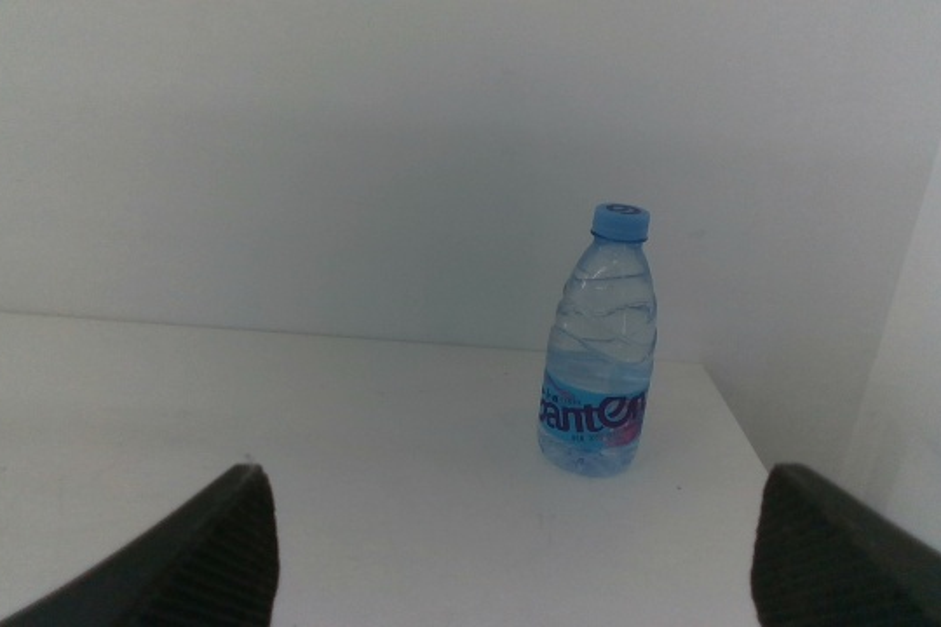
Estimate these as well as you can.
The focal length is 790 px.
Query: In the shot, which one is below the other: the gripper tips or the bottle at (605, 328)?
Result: The gripper tips
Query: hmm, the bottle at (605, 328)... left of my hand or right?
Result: Right
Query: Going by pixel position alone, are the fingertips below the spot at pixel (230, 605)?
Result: No
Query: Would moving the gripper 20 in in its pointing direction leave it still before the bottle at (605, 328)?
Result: No
